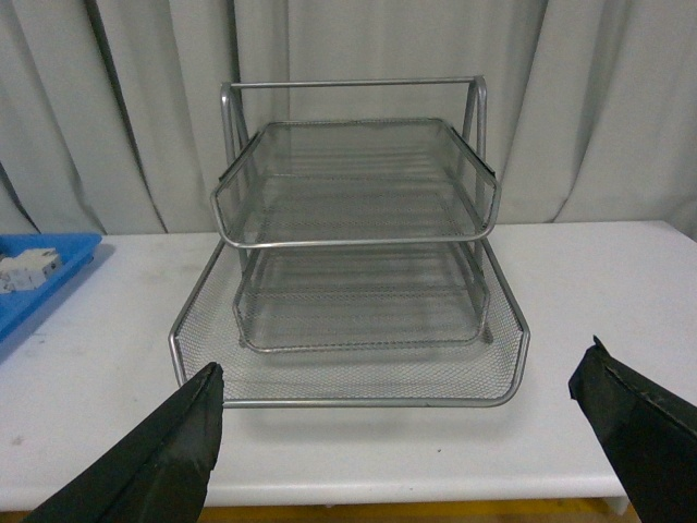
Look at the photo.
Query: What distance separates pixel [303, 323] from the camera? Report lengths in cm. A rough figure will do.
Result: 53 centimeters.
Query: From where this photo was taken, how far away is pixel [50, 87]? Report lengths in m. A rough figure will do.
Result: 0.60 meters.
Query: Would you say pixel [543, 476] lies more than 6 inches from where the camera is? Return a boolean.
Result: True
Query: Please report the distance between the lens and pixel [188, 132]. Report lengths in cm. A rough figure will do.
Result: 65 centimeters.
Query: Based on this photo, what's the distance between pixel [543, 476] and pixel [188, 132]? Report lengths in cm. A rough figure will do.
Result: 63 centimeters.
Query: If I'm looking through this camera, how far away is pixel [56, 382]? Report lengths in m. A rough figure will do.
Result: 0.46 meters.
